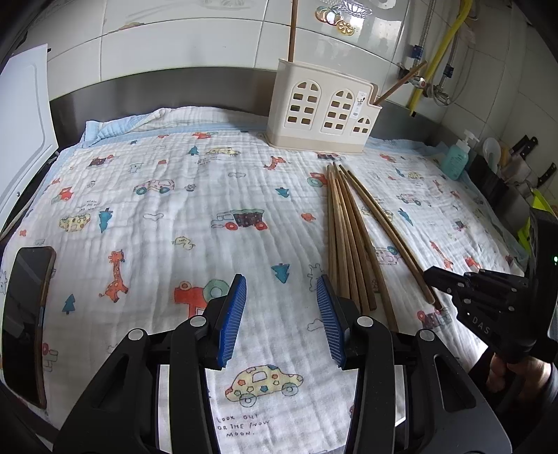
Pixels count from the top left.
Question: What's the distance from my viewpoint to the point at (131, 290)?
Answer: 13.4 centimeters

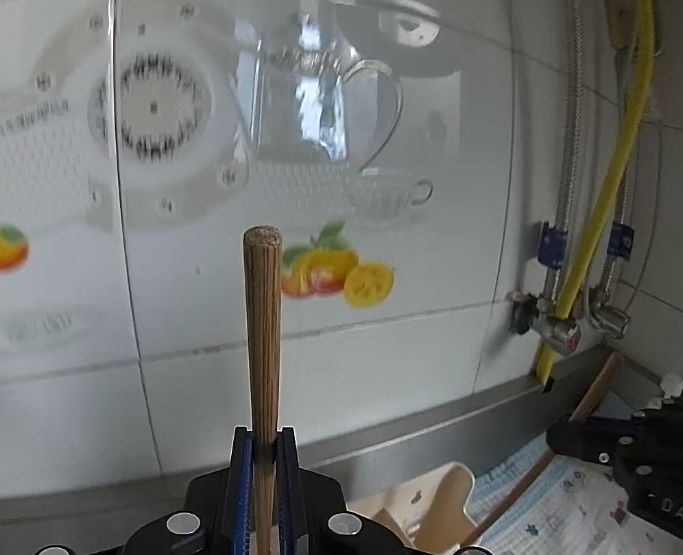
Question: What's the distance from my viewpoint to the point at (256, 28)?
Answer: 23.2 centimeters

